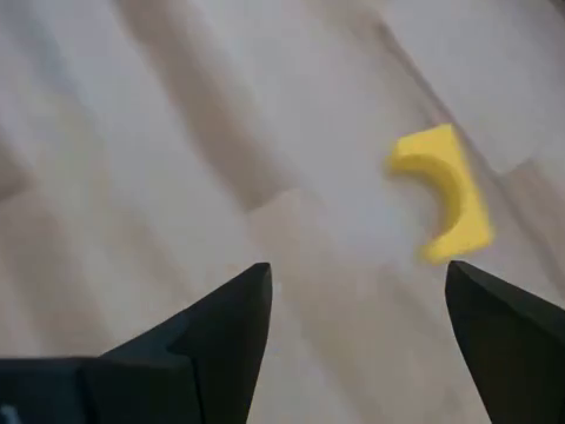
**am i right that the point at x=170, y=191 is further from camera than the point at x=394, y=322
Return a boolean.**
true

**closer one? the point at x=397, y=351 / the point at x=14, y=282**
the point at x=397, y=351

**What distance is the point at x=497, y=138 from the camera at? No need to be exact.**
20 cm

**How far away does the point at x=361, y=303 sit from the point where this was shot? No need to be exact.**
20 cm

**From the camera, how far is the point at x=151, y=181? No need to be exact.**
23 cm

